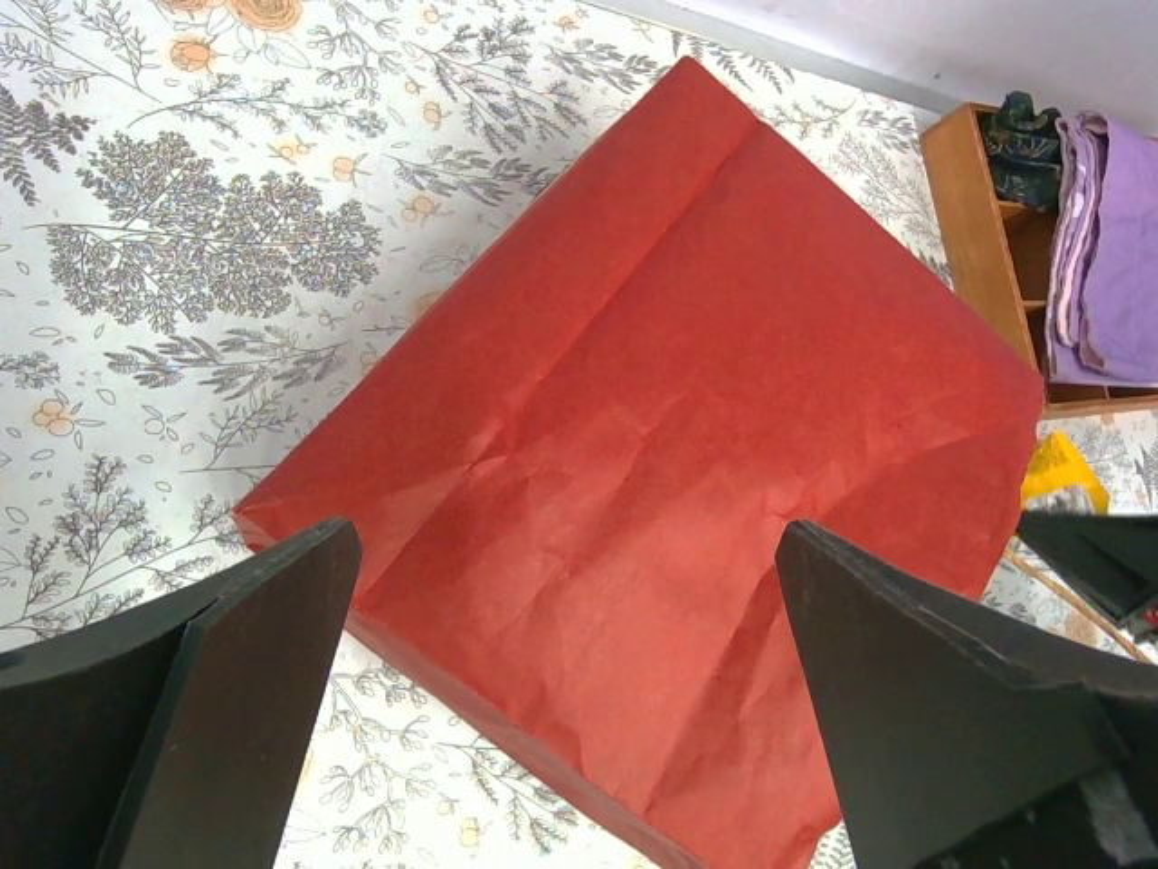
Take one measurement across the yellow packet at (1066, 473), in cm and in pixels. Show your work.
Actual size ≈ 5.0 cm
Edges: (1064, 511), (1068, 437)
Size in the image = √((1068 − 1064)² + (511 − 437)²) = 74 px
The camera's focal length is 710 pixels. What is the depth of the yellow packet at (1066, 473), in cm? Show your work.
Depth = focal length × actual size / size in the image = 710 × 5.0 / 74 = 48.0 cm
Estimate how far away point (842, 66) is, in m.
0.584
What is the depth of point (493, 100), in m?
0.441
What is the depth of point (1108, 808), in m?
0.060
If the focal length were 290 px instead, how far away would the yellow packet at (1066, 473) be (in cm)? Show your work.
Depth = focal length × actual size / size in the image = 290 × 5.0 / 74 = 19.6 cm
